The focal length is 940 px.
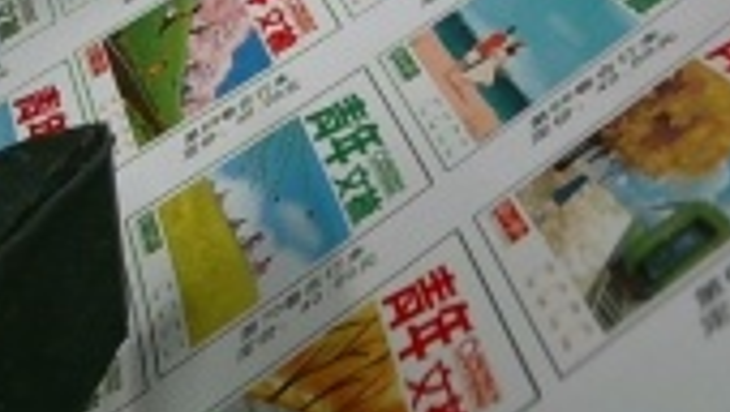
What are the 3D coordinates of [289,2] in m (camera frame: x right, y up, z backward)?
(-0.010, 0.028, -0.126)

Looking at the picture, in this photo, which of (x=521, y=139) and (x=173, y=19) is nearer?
(x=521, y=139)

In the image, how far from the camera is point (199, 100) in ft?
0.405

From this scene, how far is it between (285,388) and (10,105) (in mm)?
66

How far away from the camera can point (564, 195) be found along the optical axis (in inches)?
3.79

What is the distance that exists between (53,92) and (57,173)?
6.0cm

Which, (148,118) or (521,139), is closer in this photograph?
(521,139)

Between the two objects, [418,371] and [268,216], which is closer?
[418,371]

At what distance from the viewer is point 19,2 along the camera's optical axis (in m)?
0.147

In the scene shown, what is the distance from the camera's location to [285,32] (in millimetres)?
124

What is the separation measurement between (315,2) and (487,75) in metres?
0.029

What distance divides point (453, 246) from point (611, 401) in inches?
1.03

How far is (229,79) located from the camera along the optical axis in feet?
0.405

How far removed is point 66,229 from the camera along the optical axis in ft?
0.258

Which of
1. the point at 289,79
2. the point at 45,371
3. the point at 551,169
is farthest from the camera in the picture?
the point at 289,79

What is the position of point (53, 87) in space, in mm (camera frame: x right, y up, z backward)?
(-44, 17, -135)

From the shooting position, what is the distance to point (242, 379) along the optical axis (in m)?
0.102

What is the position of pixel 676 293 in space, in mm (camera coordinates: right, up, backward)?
(30, -8, -88)

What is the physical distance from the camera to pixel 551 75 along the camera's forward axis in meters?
0.102

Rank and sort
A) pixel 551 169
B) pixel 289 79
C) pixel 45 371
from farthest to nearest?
pixel 289 79, pixel 551 169, pixel 45 371

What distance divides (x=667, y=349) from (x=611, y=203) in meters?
0.016

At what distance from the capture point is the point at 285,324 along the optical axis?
0.337ft
